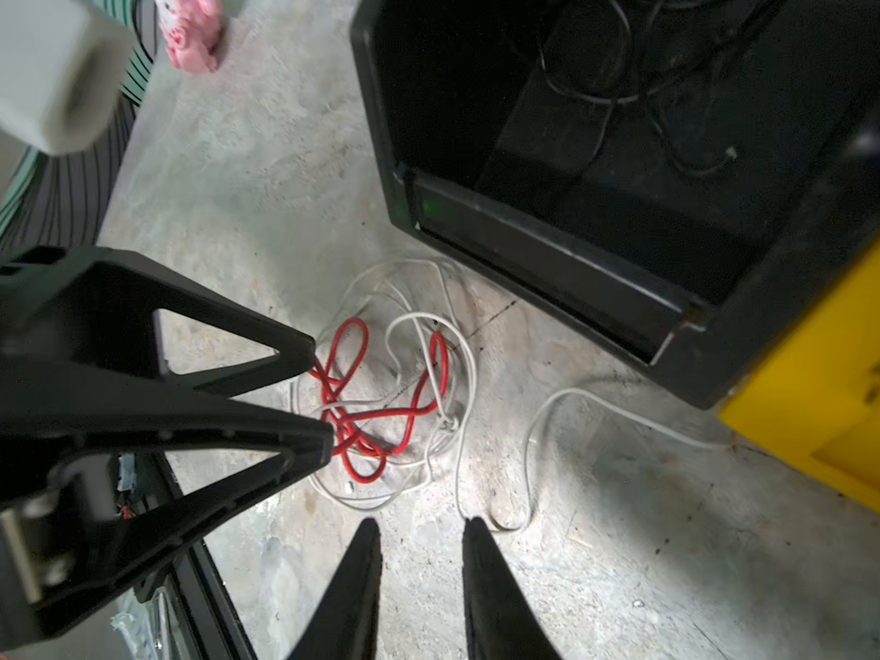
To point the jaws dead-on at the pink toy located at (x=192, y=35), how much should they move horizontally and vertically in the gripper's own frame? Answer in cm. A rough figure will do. The in-plane displacement from the gripper axis to the pink toy located at (x=192, y=35) amounts to 17 cm left and 15 cm up.
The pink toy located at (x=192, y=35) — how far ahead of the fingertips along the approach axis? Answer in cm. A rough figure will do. 29 cm along the approach axis.
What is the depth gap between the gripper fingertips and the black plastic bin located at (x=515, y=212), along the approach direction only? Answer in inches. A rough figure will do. 2 in in the pointing direction.
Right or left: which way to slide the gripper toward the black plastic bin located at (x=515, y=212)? For the black plastic bin located at (x=515, y=212), it's right.
